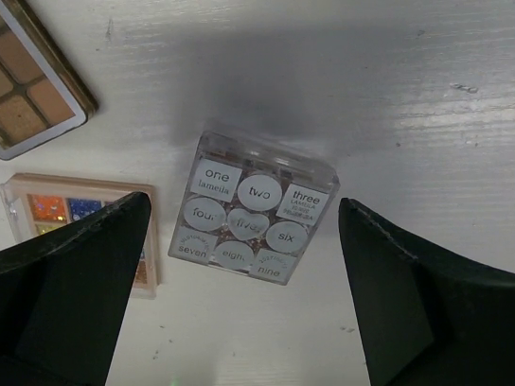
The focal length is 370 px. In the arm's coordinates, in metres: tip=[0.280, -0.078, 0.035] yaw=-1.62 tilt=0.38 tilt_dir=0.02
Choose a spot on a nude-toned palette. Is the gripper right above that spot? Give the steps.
Nude-toned palette: pixel (6, 74)
Where the gripper would land: (244, 179)
Offset right in the picture ≈ -0.096 m
Offset up in the picture ≈ 0.045 m
Picture right, in the arm's axes = (cos(yaw), sin(yaw)) = (cos(-1.62), sin(-1.62)) = (-0.049, -0.999)
Picture up, in the arm's axes = (-sin(yaw), cos(yaw)) = (0.999, -0.049)
Move = offset right · picture right + offset up · picture up = -0.096 · (-0.049, -0.999) + 0.045 · (0.999, -0.049) = (0.050, 0.094) m
New position = tip + move = (0.280, -0.078) + (0.050, 0.094) = (0.330, 0.016) m
Distance to move = √(0.050² + 0.094²) = 0.106 m
Lined up (within 0.02 m)? 0.106 ≥ 0.02, so no
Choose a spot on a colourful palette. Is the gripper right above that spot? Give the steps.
Colourful palette: pixel (68, 206)
Where the gripper would land: (244, 179)
Offset right in the picture ≈ -0.088 m
Offset up in the picture ≈ -0.022 m
Picture right, in the arm's axes = (cos(yaw), sin(yaw)) = (cos(-1.62), sin(-1.62)) = (-0.049, -0.999)
Picture up, in the arm's axes = (-sin(yaw), cos(yaw)) = (0.999, -0.049)
Move = offset right · picture right + offset up · picture up = -0.088 · (-0.049, -0.999) + (-0.022) · (0.999, -0.049) = (-0.018, 0.089) m
New position = tip + move = (0.280, -0.078) + (-0.018, 0.089) = (0.262, 0.011) m
Distance to move = √((-0.018)² + 0.089²) = 0.091 m
Lined up (within 0.02 m)? 0.091 ≥ 0.02, so no
